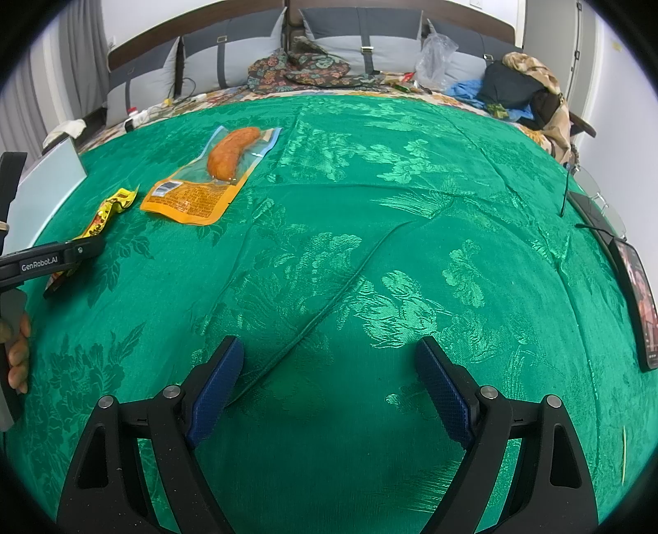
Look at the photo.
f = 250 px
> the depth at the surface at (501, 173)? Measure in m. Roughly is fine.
0.23m
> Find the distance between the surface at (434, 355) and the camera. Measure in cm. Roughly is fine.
9cm
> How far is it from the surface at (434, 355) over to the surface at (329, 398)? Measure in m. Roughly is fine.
0.05m
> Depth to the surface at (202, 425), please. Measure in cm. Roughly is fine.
6cm
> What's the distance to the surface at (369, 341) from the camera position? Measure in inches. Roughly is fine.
5in
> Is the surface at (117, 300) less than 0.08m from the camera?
no
